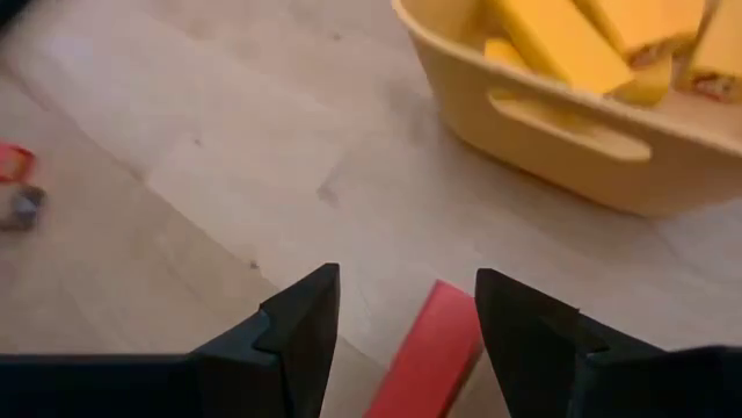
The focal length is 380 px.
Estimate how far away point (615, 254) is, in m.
0.151
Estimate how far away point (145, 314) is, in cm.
18.8
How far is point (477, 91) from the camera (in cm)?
11.8
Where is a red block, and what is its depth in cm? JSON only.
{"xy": [431, 346], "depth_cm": 14.4}
